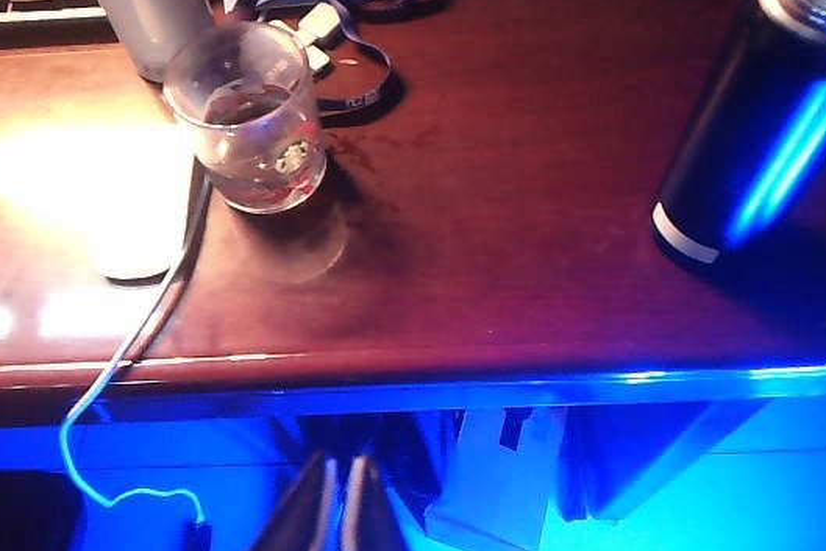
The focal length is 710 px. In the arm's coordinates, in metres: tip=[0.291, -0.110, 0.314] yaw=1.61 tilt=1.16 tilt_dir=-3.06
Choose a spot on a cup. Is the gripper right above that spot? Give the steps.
Cup: at (247, 117)
Spot straight below the gripper: below the image
Offset right in the image ≈ -0.105 m
Offset up in the image ≈ 0.243 m
Image right, in the arm's axes = (cos(yaw), sin(yaw)) = (cos(1.61), sin(1.61)) = (-0.039, 0.999)
Image up, in the arm's axes = (-sin(yaw), cos(yaw)) = (-0.999, -0.039)
Move = offset right * image right + offset up * image up = -0.105 * (-0.039, 0.999) + 0.243 * (-0.999, -0.039) = (-0.239, -0.114) m
New position = tip + move = (0.291, -0.110) + (-0.239, -0.114) = (0.052, -0.224) m
Distance to move = sqrt((-0.239)^2 + (-0.114)^2) = 0.265 m
Lined up (within 0.02 m)? 0.265 >= 0.02, so no
